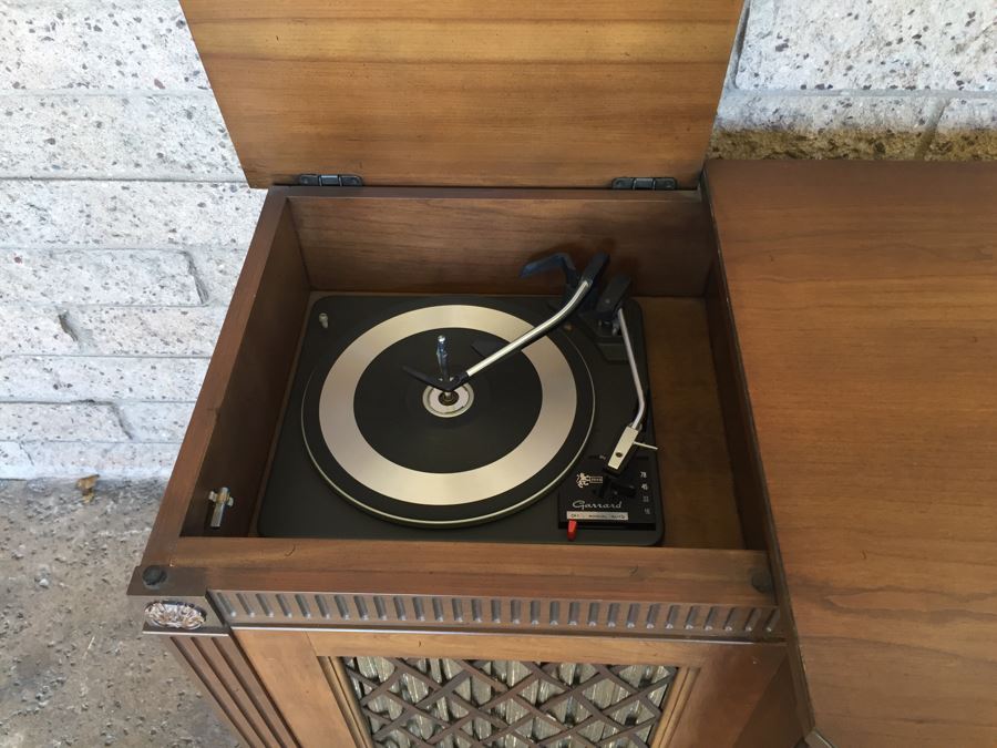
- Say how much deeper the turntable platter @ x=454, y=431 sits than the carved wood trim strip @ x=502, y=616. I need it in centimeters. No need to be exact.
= 16
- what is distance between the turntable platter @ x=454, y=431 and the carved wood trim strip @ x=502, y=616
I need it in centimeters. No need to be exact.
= 22
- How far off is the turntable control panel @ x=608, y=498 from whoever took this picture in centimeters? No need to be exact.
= 105
